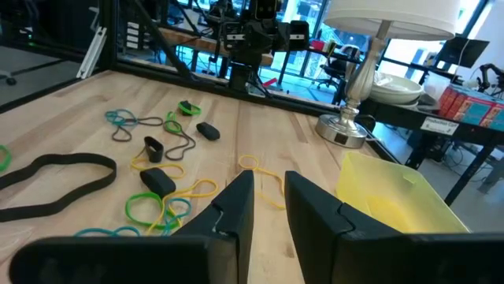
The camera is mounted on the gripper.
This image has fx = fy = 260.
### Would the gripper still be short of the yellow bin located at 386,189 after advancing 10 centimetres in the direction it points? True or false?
true

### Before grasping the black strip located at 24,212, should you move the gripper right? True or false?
false

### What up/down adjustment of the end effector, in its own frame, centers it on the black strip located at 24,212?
Shift 10.0 centimetres down.

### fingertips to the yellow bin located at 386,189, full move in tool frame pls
Go 22.1 centimetres to the right, 17.5 centimetres down and 28.3 centimetres forward.

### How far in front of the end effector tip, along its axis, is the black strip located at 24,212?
Roughly 11.5 centimetres ahead of the tips.

